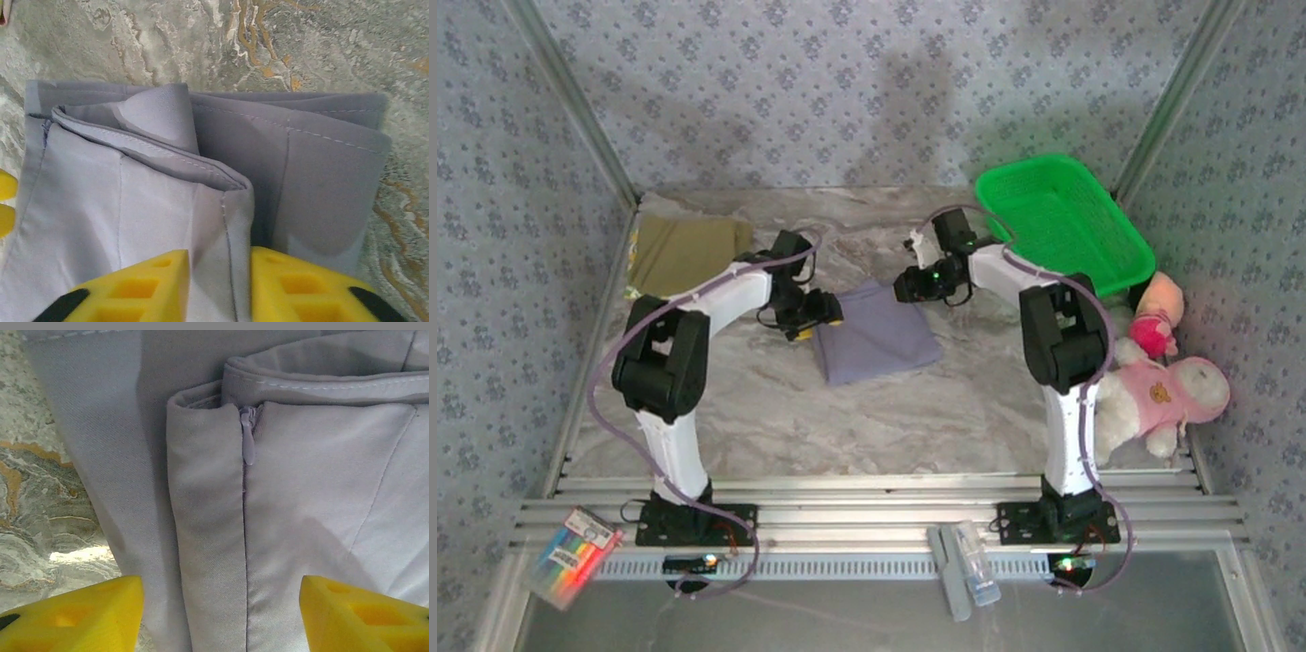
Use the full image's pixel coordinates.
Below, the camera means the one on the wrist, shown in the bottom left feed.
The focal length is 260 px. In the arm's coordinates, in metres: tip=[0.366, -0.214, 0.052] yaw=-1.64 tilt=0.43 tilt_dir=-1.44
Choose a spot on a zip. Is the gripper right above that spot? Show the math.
Zip: at (249, 437)
Going straight down, the gripper lands at: (213, 577)
Offset right in the picture ≈ 0.013 m
Offset up in the picture ≈ 0.051 m
Picture right, in the arm's axes = (cos(yaw), sin(yaw)) = (cos(-1.64), sin(-1.64)) = (-0.069, -0.998)
Picture up, in the arm's axes = (-sin(yaw), cos(yaw)) = (0.998, -0.069)
Move = offset right × picture right + offset up × picture up = 0.013 × (-0.069, -0.998) + 0.051 × (0.998, -0.069) = (0.050, -0.016) m
Target = tip + move = (0.366, -0.214) + (0.050, -0.016) = (0.416, -0.230) m
Distance to move = √(0.050² + (-0.016)²) = 0.052 m
Lined up (within 0.02 m)? 0.052 ≥ 0.02, so no
